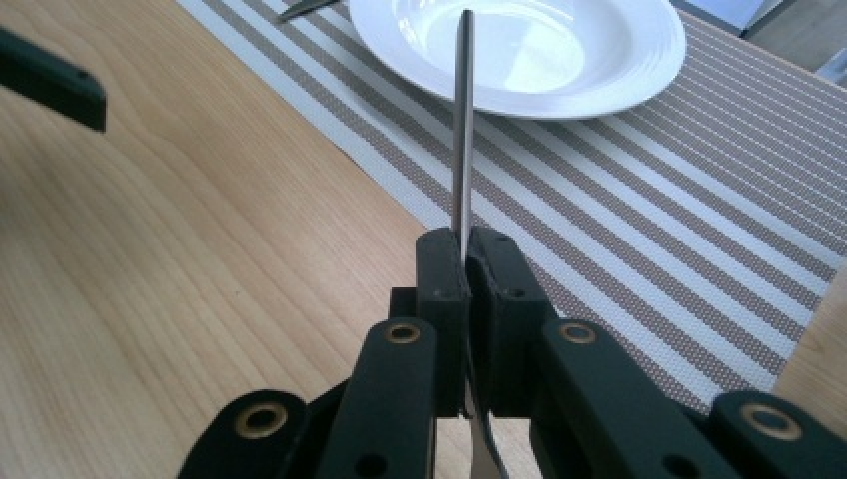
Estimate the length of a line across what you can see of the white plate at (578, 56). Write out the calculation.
Actual size: about 17.5 cm
Edge pixels: (382, 59), (682, 59)
Apparent size = 682 - 382 = 300 px
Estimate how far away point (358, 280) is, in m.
0.204
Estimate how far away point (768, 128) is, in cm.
27.7
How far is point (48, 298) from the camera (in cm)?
19.2
